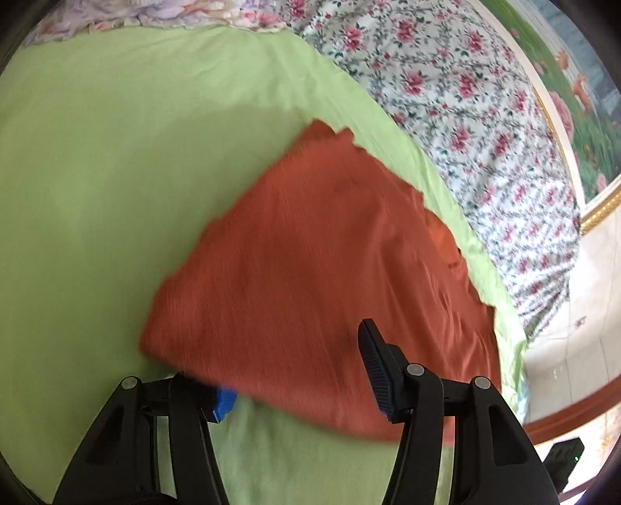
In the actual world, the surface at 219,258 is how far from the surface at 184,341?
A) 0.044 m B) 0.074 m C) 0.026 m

A)

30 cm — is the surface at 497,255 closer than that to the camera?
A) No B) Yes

A)

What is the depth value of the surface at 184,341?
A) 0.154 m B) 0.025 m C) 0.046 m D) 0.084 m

D)

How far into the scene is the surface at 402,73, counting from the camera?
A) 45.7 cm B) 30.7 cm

B)

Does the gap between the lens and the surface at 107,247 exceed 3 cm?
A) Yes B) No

A)

